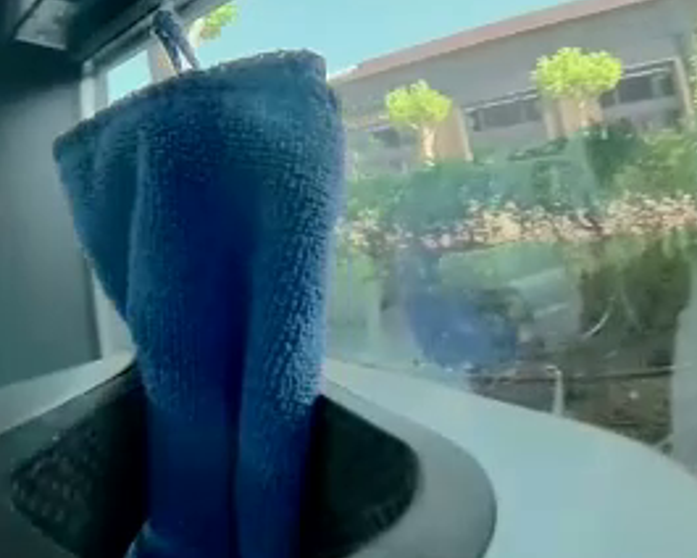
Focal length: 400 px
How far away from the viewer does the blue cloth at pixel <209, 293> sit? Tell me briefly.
The camera is 0.076 m from the blue cloth at pixel <209, 293>.
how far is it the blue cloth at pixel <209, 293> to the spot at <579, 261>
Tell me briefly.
approx 0.175 m
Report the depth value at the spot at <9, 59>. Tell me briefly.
0.190 m.
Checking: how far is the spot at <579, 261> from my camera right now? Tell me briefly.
I'd estimate 0.188 m.
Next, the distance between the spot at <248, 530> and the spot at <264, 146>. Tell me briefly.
It's about 0.084 m.
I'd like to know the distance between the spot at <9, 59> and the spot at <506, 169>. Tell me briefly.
0.339 m or so.
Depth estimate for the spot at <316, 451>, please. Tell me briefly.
Depth: 0.086 m.
